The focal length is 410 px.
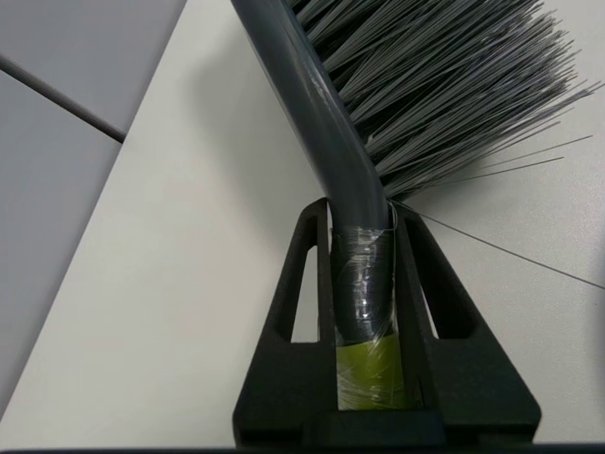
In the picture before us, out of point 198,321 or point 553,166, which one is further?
point 198,321

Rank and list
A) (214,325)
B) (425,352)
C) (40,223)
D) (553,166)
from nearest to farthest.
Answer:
1. (425,352)
2. (553,166)
3. (214,325)
4. (40,223)

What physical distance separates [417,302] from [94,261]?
0.180 m

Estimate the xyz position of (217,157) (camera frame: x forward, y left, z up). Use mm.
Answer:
(201, 41, 33)

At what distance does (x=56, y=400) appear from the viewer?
0.195 metres

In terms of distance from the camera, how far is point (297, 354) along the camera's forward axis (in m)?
0.078

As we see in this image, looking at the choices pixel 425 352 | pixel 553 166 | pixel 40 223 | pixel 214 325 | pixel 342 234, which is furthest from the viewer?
pixel 40 223

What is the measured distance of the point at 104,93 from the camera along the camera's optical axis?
0.210 m

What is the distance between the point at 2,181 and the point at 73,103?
0.047m

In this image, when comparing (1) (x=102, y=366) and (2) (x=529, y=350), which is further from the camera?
(1) (x=102, y=366)

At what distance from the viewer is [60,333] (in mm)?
205

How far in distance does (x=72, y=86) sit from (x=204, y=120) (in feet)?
0.194

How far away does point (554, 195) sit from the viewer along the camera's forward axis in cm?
14.0

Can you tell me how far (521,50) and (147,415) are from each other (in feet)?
0.632

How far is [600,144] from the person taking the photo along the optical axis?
0.456ft

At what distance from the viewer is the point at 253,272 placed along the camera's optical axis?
0.176 metres

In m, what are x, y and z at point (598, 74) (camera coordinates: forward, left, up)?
(0.146, -0.112, 0.058)

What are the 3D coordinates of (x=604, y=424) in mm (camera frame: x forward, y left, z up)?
(116, -92, -60)

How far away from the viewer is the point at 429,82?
0.115 metres

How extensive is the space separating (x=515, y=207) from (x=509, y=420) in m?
0.102

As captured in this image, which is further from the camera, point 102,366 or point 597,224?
point 102,366

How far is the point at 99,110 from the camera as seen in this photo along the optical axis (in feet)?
0.687

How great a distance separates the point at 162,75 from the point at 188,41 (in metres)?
0.024
